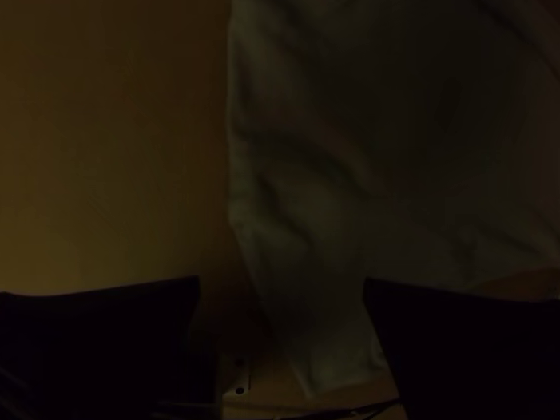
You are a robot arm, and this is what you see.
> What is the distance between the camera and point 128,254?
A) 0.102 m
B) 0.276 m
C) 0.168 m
C)
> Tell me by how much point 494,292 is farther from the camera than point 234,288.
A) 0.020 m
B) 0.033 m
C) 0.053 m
C)
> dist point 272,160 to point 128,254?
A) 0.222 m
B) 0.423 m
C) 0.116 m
C)
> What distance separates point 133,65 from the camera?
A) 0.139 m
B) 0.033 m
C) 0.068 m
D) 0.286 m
A)
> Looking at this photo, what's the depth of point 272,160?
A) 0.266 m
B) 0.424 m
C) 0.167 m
C)
